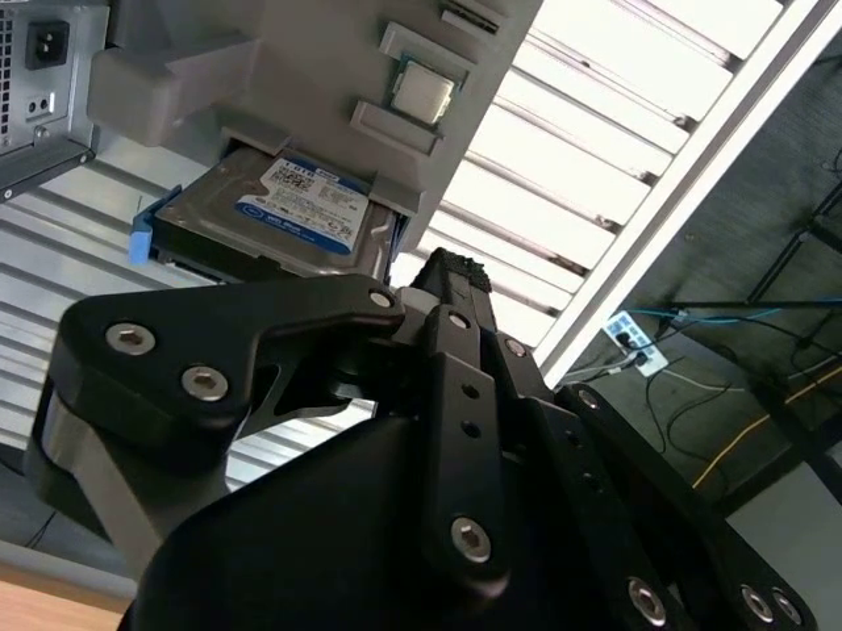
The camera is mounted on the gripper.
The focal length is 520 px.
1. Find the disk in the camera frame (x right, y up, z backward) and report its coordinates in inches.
(-2.7, 2.0, -10.4)
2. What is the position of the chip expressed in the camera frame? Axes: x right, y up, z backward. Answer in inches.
(0.2, 5.3, -12.3)
